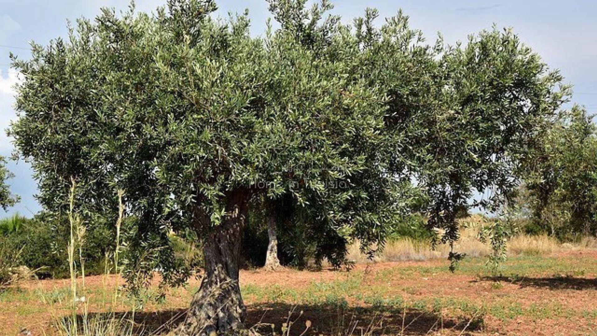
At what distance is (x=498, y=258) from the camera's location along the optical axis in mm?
11953

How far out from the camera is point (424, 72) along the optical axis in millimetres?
10438

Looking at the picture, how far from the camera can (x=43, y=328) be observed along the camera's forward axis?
499 inches

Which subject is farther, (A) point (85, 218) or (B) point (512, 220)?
(B) point (512, 220)

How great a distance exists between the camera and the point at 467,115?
33.2 feet

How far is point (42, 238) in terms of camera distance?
74.5 ft

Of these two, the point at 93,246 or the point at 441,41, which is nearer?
the point at 441,41

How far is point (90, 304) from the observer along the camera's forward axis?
17031 millimetres

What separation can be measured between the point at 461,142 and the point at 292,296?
958 cm

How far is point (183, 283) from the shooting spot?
10.8 m

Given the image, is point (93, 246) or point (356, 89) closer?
point (356, 89)

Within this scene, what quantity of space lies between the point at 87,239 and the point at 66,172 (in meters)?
6.58

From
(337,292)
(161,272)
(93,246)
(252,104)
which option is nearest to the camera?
(252,104)

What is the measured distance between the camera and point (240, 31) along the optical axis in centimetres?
1037

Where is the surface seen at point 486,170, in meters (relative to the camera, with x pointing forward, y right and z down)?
(11.13, 3.68, 0.06)

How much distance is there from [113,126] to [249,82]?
229 centimetres

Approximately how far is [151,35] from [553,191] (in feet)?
47.8

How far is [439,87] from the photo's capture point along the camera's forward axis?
10.6 meters

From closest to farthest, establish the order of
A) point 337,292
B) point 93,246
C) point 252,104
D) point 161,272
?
point 252,104
point 161,272
point 337,292
point 93,246

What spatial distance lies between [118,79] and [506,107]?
7085mm

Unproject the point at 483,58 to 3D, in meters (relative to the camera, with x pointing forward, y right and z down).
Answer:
(10.88, 3.55, -2.09)

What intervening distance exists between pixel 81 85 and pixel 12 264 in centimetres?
1113

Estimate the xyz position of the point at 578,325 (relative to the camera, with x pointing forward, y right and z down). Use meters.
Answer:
(14.04, 6.92, 3.90)
